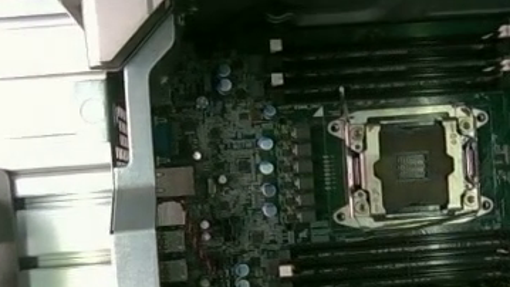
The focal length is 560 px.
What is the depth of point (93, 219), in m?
0.371
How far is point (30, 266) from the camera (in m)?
0.373
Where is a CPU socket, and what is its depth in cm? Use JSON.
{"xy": [414, 154], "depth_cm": 35.2}
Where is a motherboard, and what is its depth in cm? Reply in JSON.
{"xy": [394, 202], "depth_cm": 35.3}
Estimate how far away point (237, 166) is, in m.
0.352
